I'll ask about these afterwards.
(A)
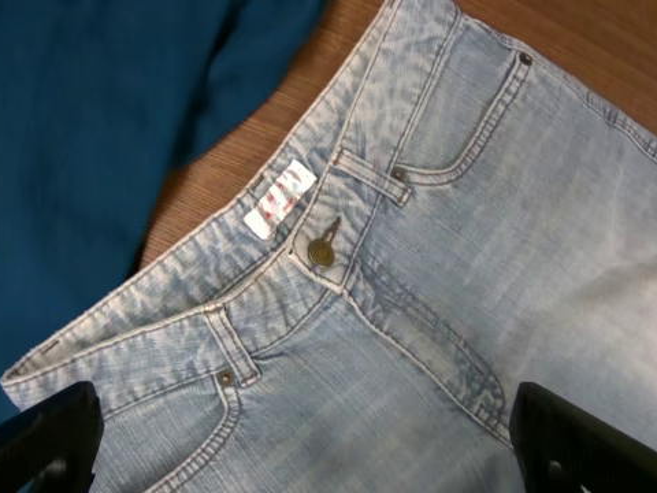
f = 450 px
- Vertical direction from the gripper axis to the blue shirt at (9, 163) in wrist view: up
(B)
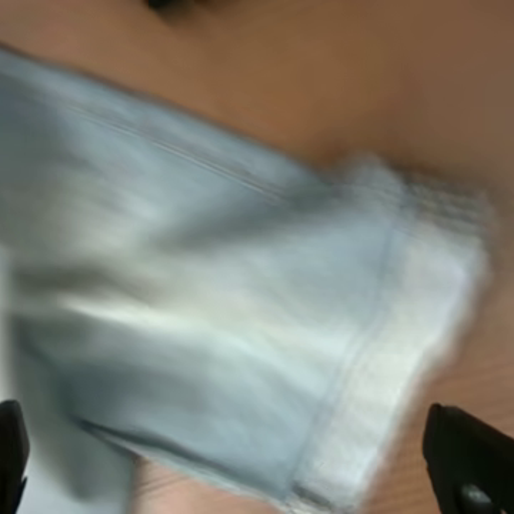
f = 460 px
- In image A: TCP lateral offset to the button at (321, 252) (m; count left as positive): -0.007
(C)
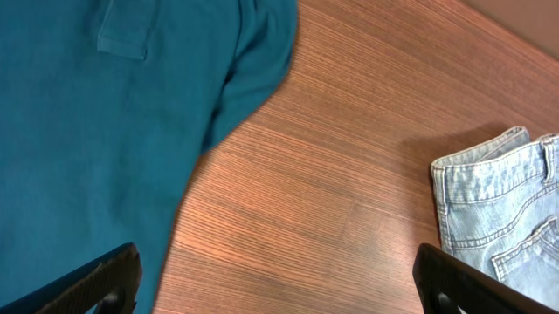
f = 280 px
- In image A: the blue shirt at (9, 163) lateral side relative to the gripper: left
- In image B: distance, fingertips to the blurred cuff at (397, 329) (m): 0.159
